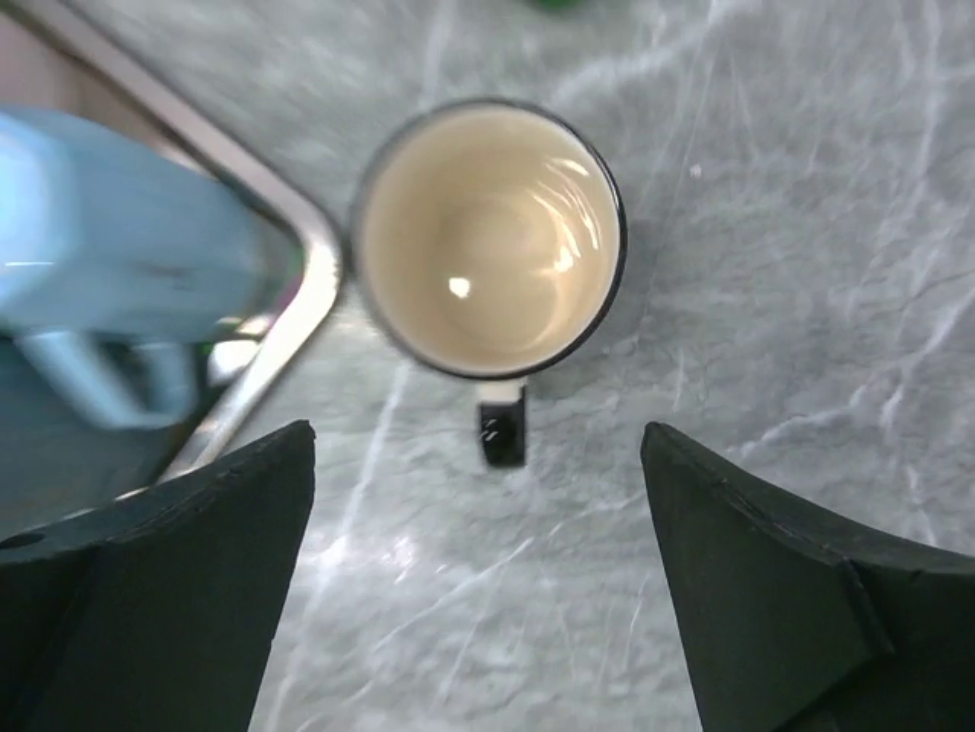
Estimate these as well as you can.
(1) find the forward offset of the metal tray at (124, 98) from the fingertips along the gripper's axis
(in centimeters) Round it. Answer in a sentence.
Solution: The forward distance from the fingertips along the tool axis to the metal tray at (124, 98) is 19 centimeters.
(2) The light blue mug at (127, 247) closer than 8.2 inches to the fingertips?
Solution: Yes.
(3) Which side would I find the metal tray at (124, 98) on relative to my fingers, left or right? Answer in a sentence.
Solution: In the photo, the metal tray at (124, 98) is found to the left of the gripper.
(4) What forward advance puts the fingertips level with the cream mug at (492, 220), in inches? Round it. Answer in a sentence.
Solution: The remaining forward travel before the fingers are even with the cream mug at (492, 220) is 6 inches.
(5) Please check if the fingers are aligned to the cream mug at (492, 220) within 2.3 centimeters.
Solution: No.
